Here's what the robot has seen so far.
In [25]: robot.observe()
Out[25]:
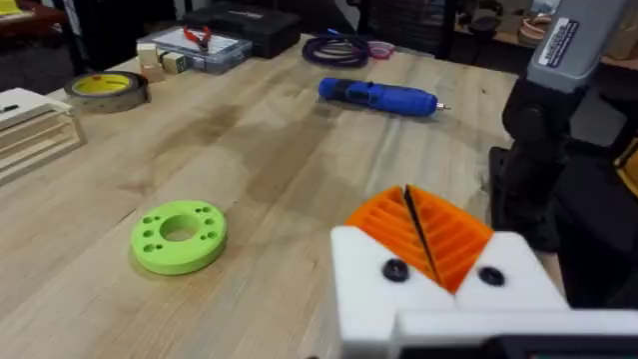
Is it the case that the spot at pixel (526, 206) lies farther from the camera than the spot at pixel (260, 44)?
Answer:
no
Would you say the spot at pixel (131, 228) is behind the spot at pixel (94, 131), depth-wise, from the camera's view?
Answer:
no
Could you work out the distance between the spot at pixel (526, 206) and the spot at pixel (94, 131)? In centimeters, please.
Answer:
57.9 centimetres
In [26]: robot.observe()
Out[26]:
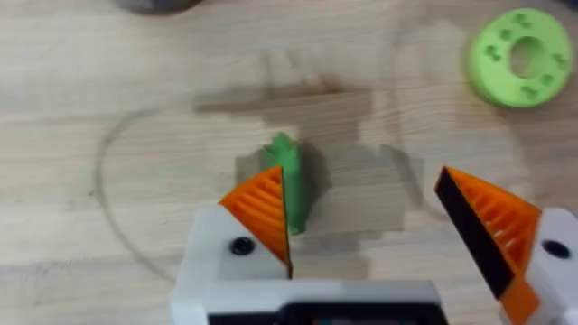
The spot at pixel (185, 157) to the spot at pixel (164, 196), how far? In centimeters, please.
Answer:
4.3 centimetres
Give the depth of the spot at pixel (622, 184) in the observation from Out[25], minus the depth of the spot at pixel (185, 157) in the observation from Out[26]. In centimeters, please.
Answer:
66.4 centimetres
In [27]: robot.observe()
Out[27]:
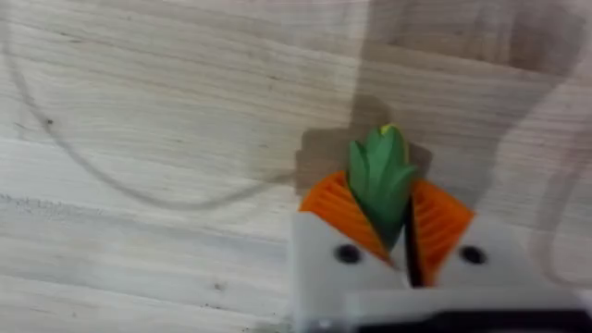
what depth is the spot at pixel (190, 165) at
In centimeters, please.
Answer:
20.4 centimetres
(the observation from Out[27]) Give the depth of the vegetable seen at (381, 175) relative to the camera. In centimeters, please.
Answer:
18.1 centimetres
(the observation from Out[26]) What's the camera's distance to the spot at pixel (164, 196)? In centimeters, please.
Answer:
31.6 centimetres
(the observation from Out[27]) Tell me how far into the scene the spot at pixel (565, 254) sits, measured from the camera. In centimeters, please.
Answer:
22.2 centimetres
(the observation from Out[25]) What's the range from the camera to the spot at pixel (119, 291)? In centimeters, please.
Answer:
31.7 centimetres
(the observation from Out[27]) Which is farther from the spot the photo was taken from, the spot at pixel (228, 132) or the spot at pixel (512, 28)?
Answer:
the spot at pixel (228, 132)
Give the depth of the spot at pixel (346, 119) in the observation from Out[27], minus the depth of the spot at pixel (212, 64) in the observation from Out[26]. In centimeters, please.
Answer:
-12.5 centimetres
